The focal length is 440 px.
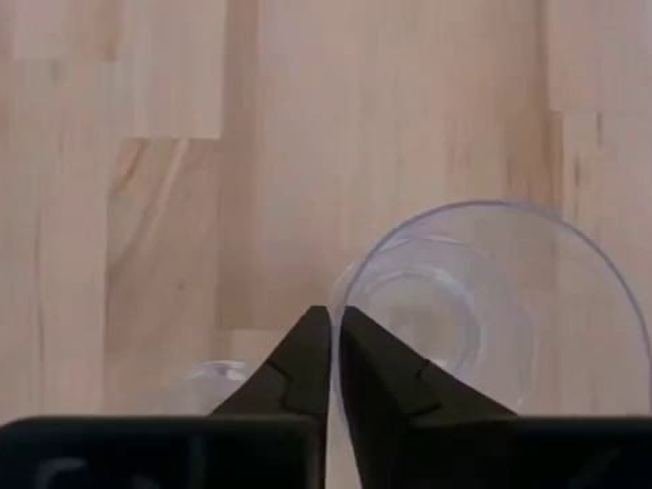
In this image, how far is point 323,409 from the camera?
6.1 cm

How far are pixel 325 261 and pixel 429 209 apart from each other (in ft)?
0.160

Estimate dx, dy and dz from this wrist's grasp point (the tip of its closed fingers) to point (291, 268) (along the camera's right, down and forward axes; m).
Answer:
(-0.018, -0.010, 0.070)

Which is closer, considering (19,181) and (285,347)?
(285,347)

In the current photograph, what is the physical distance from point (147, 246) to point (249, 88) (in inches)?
3.10

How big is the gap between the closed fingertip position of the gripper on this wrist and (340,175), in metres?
0.089

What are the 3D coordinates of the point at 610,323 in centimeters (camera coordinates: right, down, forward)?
(11.7, 3.3, 18.8)

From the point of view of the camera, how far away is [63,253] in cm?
17.2

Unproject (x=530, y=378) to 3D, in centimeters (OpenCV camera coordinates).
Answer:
(8.3, 5.4, 18.3)

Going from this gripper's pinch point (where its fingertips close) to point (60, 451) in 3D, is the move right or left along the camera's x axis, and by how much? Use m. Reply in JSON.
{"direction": "left", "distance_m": 0.024}

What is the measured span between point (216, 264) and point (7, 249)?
86 mm

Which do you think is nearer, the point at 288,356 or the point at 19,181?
the point at 288,356

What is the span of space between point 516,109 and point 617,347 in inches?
4.21

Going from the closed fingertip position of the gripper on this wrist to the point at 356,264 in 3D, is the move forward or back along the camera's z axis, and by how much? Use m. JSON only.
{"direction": "forward", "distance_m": 0.073}

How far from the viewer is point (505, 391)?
18.2 centimetres

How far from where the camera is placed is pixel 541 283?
0.614ft

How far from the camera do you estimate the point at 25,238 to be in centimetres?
17.2

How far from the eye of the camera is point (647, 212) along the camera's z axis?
19.4 cm

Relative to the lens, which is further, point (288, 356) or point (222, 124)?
point (222, 124)

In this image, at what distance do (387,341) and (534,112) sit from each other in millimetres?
153

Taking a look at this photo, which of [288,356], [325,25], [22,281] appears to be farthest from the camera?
[325,25]

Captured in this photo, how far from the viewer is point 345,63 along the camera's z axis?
19.0 cm

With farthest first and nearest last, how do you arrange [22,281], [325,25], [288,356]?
[325,25]
[22,281]
[288,356]

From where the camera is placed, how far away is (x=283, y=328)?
17.7 centimetres

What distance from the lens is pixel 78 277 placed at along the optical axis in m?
0.172

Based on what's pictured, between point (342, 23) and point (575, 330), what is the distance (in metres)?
0.162

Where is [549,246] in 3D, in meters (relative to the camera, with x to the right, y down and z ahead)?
(0.093, 0.001, 0.189)
